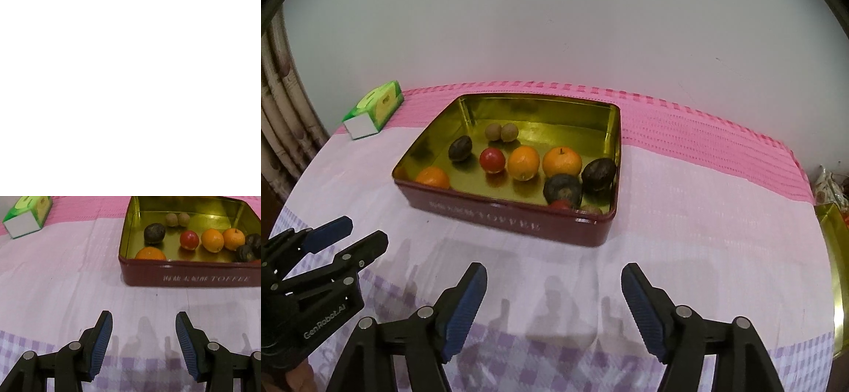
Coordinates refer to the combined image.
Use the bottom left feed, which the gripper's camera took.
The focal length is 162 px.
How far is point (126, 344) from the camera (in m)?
0.166
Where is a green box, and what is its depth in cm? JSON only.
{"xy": [28, 213], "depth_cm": 26.6}
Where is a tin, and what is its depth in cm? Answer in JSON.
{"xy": [195, 276], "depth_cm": 18.6}
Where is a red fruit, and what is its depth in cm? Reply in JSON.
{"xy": [188, 239], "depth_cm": 22.6}
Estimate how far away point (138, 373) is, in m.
0.145
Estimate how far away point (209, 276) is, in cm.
18.5
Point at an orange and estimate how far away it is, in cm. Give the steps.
Position in the image: (150, 253)
Opposite edges: (137, 252), (163, 253)
Size in the image = sqrt((163 - 137)^2 + (253 - 252)^2) = 26 px
True size ≈ 3.4 cm
Distance = focal length * true size / size in the image = 162 * 3.4 / 26 = 21.2 cm
